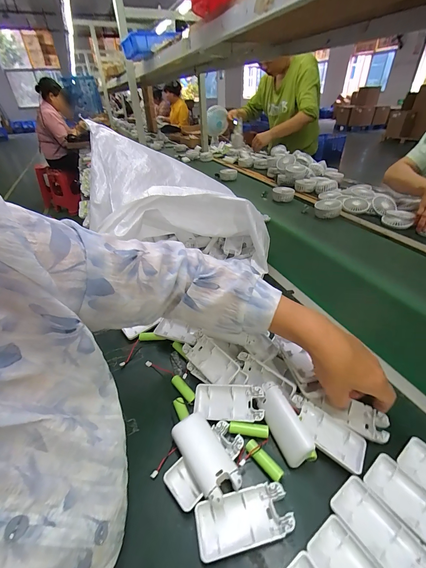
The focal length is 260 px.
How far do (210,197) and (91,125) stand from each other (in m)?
0.412

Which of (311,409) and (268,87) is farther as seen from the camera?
(268,87)

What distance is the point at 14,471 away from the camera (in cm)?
17.9

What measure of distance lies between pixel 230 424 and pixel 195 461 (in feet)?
0.205

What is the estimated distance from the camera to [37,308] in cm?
20.1

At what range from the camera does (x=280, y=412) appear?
330mm

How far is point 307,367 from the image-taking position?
1.269 feet

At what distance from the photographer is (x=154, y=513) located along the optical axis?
0.285 m

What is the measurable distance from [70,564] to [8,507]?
0.067 metres

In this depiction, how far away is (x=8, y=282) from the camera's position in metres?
0.183

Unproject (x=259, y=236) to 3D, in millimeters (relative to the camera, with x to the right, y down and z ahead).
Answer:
(99, -101, 562)

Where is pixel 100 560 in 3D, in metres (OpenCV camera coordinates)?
(-0.092, 0.228, 0.215)

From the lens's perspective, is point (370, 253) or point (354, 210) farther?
point (354, 210)

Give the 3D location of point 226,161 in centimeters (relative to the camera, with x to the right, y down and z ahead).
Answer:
(8.1, -72.7, 155.1)

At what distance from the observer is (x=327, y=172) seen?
1.267m

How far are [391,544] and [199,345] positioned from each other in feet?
0.985

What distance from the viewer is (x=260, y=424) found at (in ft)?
1.125

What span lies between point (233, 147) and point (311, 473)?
1758 mm

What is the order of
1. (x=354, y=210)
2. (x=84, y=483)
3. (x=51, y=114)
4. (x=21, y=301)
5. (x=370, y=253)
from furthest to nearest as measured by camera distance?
1. (x=51, y=114)
2. (x=354, y=210)
3. (x=370, y=253)
4. (x=84, y=483)
5. (x=21, y=301)

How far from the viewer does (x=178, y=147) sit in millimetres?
2036

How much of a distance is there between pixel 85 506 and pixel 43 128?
2.717 metres

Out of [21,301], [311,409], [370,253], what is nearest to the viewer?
[21,301]

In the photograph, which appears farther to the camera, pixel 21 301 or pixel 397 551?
pixel 397 551
